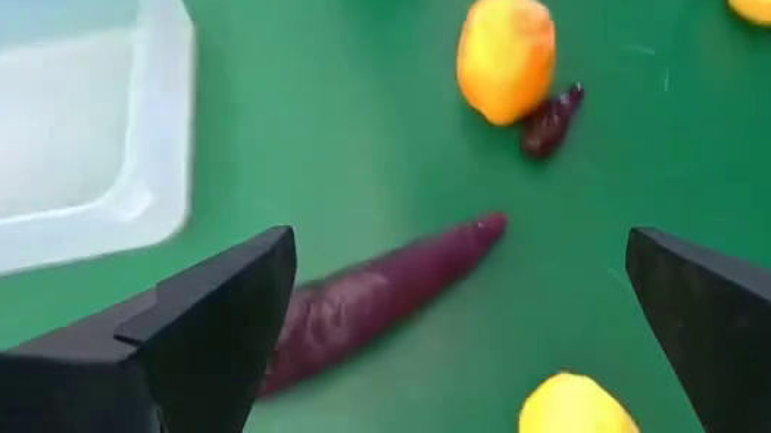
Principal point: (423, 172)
Please state where the yellow lemon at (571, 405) is relative to the camera as three numbers (x, y, z) in cm, using axes x right, y down, z forward.
=> [5.7, 9.0, 18.2]
Please provide the x, y, z coordinates, in cm, of the purple eggplant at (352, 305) in a frame centered at the closed fingertips of the gripper and aligned with the camera (x right, y down, z forward).
=> [-4.1, 3.9, 9.7]
